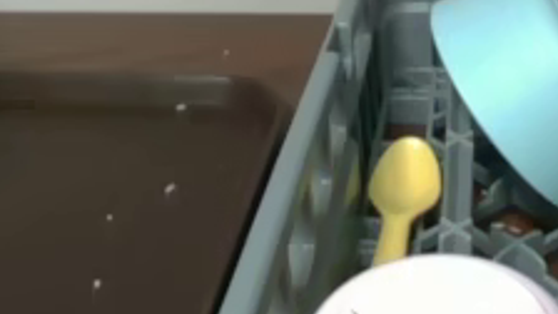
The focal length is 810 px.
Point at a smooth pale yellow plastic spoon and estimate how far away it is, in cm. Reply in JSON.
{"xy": [404, 185], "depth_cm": 37.0}
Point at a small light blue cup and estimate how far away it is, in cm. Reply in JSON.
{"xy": [549, 76], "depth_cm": 31.3}
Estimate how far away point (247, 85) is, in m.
0.502
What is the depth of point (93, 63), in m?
0.565
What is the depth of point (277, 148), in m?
0.448
